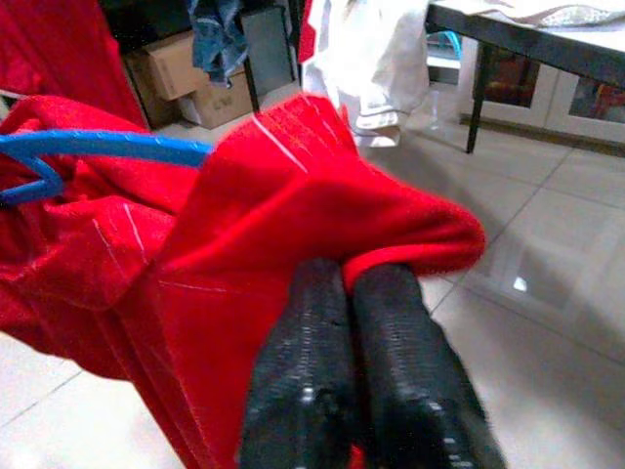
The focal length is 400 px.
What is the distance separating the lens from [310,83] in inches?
18.90

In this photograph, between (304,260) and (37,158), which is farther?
(37,158)

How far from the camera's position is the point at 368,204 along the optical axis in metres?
0.080

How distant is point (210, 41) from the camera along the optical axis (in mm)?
1004

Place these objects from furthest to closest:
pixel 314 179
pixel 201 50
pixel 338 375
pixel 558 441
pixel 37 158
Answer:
1. pixel 201 50
2. pixel 558 441
3. pixel 37 158
4. pixel 314 179
5. pixel 338 375

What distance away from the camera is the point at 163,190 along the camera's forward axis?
0.163 meters

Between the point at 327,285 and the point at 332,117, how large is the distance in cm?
4.8

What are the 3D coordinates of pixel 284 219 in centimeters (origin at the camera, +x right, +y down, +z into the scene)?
(-0.6, -0.3, 8.6)

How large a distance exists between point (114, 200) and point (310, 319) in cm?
13.4

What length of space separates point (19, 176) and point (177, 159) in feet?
0.326

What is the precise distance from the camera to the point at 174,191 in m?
0.161

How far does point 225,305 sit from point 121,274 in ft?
0.255

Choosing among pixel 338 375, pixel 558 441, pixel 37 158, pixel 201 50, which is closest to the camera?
pixel 338 375

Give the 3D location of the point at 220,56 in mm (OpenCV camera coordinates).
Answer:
(-249, -468, 1036)

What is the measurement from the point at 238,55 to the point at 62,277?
0.987 metres

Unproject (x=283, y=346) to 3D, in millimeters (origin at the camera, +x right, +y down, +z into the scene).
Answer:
(-5, 18, 62)

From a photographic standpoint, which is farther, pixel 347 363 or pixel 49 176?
pixel 49 176

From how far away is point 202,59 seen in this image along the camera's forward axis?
1.024m

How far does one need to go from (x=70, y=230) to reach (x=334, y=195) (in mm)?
137

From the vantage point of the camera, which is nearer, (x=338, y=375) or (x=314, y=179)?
(x=338, y=375)

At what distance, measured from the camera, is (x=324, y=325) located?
0.064 meters

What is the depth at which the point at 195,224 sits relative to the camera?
0.102m

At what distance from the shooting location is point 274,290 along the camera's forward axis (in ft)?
0.332
